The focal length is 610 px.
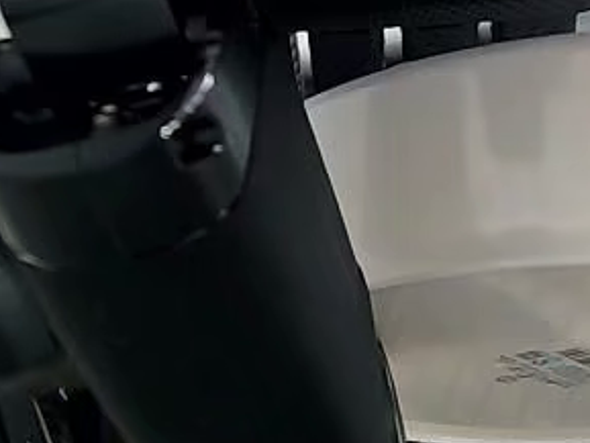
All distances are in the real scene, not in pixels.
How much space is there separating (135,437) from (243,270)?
0.028 m

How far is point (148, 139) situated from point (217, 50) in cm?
1.1

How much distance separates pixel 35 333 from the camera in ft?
0.885

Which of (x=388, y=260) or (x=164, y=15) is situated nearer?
(x=164, y=15)

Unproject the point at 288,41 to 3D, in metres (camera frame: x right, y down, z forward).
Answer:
(-0.001, -0.019, 0.065)

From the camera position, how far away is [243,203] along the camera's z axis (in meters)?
0.060

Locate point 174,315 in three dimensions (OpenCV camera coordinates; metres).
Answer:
(-0.012, 0.009, 0.064)

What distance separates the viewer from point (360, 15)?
6.5cm

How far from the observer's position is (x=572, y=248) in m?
0.093

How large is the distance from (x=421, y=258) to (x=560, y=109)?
0.033 m

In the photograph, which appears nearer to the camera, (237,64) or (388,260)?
(237,64)

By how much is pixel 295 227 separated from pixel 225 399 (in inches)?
0.83

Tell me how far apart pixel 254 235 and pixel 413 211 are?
4.6cm

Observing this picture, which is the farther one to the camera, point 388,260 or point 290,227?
point 388,260

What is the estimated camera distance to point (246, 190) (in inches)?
2.36

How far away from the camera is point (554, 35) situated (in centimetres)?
8.7

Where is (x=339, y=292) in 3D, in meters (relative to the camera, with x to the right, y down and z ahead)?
(0.006, 0.009, 0.074)

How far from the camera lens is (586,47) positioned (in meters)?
0.088

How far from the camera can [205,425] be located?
7.4 cm

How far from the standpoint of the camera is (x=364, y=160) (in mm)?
103
